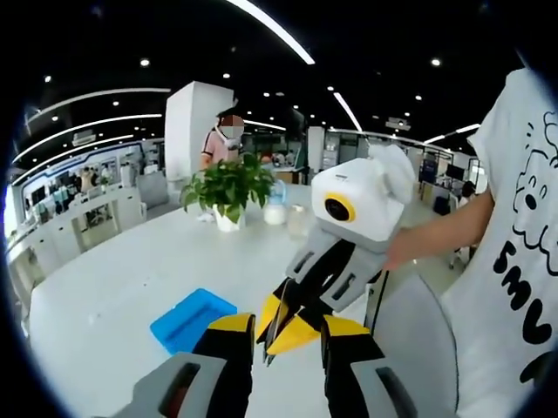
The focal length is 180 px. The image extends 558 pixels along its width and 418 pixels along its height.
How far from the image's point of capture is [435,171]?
406.0cm

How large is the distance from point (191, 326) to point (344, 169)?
42.7 cm

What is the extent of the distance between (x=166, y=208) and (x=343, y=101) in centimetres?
417.8

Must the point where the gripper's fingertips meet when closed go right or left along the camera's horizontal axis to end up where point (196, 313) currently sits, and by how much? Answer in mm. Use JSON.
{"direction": "left", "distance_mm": 224}

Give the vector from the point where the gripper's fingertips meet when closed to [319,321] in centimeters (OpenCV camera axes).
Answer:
(2.1, 1.9, 1.7)

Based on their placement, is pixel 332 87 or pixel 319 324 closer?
pixel 319 324

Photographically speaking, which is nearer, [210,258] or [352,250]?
[352,250]

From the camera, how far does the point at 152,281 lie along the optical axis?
0.44 m

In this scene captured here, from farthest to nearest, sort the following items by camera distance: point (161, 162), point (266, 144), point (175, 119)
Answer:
point (266, 144) > point (161, 162) > point (175, 119)

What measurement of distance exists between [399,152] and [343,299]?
12.2 centimetres

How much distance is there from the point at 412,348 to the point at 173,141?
3643 mm

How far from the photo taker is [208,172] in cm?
67.1

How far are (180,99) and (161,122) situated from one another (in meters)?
2.05

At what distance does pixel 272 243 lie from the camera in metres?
0.71

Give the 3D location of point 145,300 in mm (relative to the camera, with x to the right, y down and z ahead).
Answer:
(-404, 208, 367)

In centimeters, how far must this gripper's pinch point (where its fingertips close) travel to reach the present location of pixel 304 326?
3.0

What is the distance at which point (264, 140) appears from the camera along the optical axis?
16.734 feet

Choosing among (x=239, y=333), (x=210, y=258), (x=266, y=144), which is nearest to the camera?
(x=239, y=333)

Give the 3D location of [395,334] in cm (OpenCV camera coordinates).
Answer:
(20.8, 21.4, 26.9)

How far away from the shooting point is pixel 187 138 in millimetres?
2372

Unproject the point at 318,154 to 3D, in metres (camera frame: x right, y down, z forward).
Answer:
(1.012, -2.447, 5.935)

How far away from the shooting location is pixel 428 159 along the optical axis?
413.6 cm

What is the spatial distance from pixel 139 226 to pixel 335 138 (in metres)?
5.99

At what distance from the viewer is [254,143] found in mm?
4986

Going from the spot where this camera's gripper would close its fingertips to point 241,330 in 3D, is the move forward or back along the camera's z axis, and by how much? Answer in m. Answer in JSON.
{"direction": "back", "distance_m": 0.031}

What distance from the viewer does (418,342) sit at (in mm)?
216

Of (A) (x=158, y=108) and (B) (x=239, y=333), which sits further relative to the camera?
(A) (x=158, y=108)
